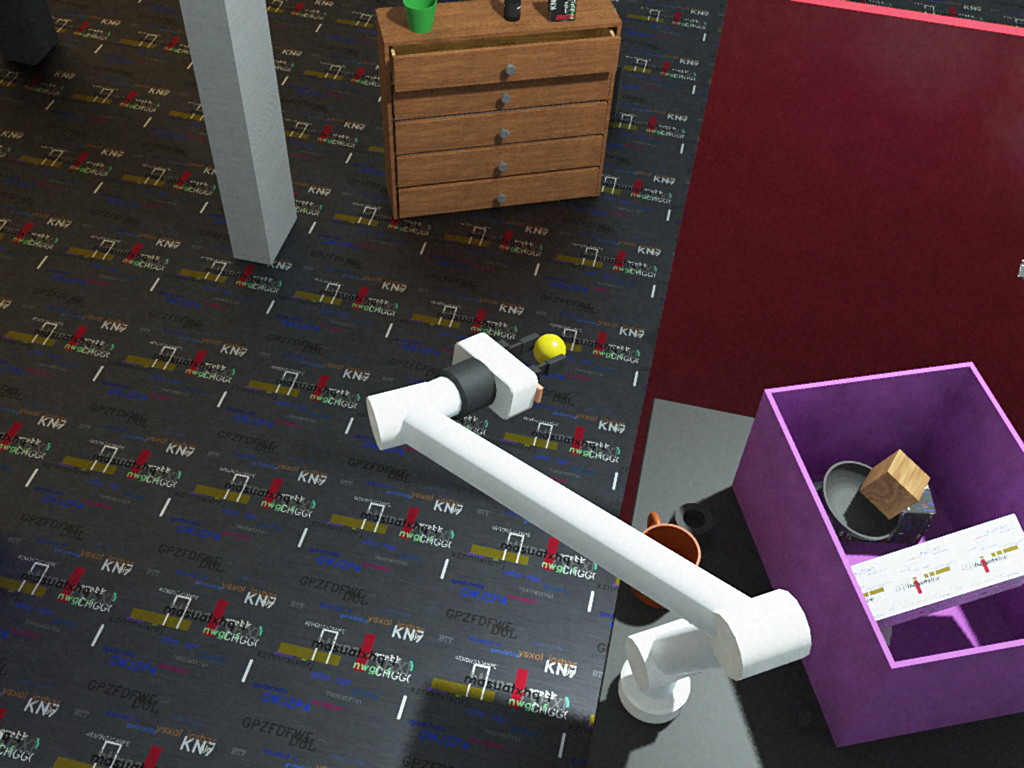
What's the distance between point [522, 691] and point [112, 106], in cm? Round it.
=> From point [522, 691] to point [112, 106] it is 240 cm.
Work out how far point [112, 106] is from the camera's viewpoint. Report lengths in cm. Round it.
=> The camera sees point [112, 106] at a depth of 353 cm.
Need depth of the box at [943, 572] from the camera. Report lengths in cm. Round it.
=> The image puts the box at [943, 572] at a depth of 124 cm.
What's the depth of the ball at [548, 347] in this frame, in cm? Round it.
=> From the viewpoint of this photo, the ball at [548, 347] is 141 cm away.
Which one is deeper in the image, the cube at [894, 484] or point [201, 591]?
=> Checking point [201, 591] against the cube at [894, 484], the farther from the camera turns out to be point [201, 591].
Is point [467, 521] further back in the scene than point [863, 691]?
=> yep
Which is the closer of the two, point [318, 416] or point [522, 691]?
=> Between point [522, 691] and point [318, 416], the nearer to the camera turns out to be point [522, 691].
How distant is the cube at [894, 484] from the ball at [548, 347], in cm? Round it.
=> A string stretched from the ball at [548, 347] to the cube at [894, 484] would measure 47 cm.
